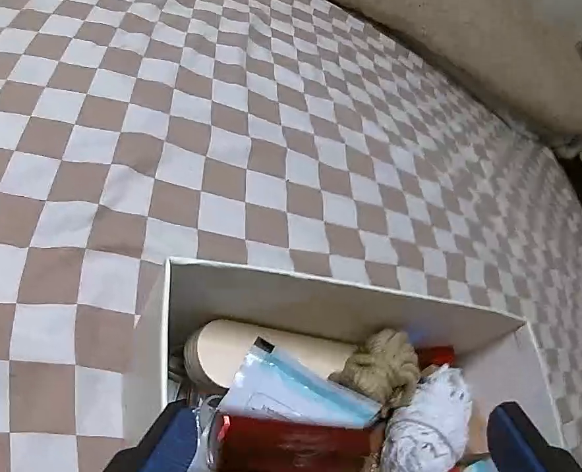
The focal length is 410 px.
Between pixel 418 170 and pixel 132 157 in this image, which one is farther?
pixel 418 170

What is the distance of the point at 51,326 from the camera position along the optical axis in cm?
19.9

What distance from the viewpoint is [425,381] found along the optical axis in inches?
8.77

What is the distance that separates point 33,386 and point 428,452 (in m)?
0.218

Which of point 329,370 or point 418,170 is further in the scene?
point 418,170

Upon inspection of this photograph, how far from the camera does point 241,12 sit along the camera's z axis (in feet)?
1.662

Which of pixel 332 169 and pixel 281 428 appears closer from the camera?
pixel 281 428

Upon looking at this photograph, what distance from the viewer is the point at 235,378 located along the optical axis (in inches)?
6.80

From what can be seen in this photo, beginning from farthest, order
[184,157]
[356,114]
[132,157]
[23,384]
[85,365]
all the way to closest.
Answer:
[356,114] > [184,157] > [132,157] > [85,365] > [23,384]

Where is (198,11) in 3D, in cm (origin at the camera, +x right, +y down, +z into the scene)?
(-12.5, -29.1, 45.5)

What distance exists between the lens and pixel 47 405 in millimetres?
174

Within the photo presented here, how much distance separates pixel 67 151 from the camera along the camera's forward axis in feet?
0.871

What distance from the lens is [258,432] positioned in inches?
5.31

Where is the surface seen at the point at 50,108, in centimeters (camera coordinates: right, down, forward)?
(-19.4, -10.8, 27.4)

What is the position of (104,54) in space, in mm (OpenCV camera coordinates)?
(-180, -178, 332)

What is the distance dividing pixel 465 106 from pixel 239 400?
0.801 metres

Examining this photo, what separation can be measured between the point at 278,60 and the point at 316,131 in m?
0.126

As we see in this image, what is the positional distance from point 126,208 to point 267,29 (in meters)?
0.371

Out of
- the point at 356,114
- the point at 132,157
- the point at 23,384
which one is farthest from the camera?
the point at 356,114

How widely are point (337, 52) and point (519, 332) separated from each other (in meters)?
0.492

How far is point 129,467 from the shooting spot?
7.1 cm

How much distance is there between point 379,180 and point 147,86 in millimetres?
269

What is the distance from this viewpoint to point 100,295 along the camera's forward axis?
0.228 meters
